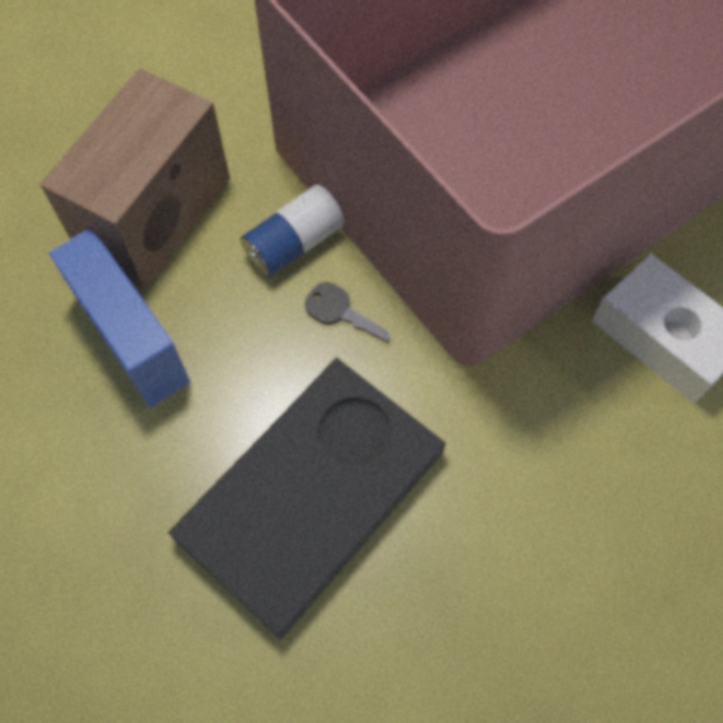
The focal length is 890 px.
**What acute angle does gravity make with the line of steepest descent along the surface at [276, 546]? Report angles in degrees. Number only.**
90

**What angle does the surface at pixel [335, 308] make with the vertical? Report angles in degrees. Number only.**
89

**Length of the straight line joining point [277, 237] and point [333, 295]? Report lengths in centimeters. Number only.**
4.2

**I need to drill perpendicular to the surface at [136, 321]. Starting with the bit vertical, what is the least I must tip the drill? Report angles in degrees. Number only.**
0

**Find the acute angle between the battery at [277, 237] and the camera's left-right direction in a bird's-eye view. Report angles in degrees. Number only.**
40

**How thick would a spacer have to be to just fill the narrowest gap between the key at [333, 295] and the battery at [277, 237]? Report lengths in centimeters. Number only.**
1.8

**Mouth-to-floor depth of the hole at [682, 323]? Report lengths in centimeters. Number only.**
1.6

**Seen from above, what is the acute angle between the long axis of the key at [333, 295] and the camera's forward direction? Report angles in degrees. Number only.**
55

